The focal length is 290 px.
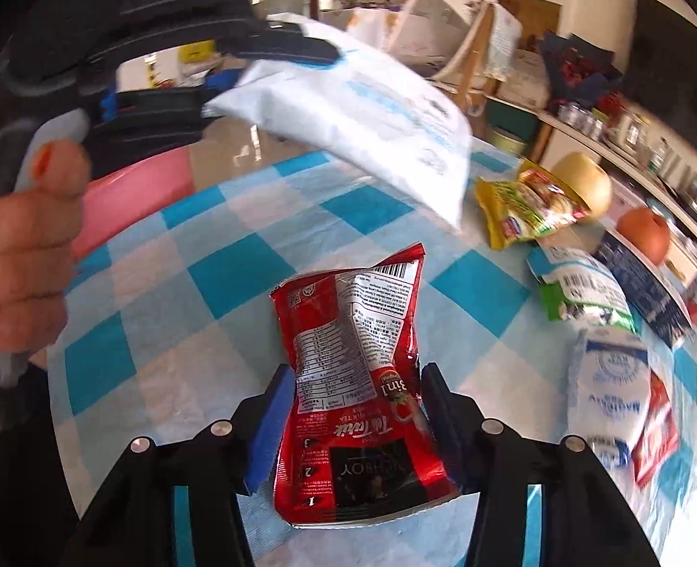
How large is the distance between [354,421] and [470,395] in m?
0.061

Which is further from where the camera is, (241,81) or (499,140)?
(499,140)

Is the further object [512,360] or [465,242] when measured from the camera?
[465,242]

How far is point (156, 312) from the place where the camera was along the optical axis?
150mm

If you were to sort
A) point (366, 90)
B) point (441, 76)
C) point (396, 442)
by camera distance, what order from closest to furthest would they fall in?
point (396, 442), point (366, 90), point (441, 76)

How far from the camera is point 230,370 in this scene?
0.424 feet

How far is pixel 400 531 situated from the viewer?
82 mm

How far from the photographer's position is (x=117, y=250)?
0.605 ft

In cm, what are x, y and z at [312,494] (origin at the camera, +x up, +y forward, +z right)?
(-7.7, 8.6, -1.4)

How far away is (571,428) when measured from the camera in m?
0.097

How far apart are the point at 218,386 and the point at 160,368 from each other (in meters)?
0.038

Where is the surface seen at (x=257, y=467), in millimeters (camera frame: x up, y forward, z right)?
(-50, 67, -26)

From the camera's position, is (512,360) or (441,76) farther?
(441,76)

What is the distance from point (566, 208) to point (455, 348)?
0.165 m

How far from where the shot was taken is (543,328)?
0.152 meters

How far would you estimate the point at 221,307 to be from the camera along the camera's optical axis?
0.507 feet

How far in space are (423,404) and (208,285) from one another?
0.139 metres

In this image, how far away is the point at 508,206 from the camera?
20.7cm

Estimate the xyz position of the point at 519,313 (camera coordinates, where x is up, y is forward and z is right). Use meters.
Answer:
(-0.018, 0.160, 0.107)

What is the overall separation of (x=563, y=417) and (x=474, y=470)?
10.1 cm

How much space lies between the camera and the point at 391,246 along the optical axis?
195 millimetres

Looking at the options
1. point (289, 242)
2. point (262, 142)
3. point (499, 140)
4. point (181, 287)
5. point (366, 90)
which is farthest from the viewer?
point (262, 142)

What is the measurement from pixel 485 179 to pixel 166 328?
32.8 cm
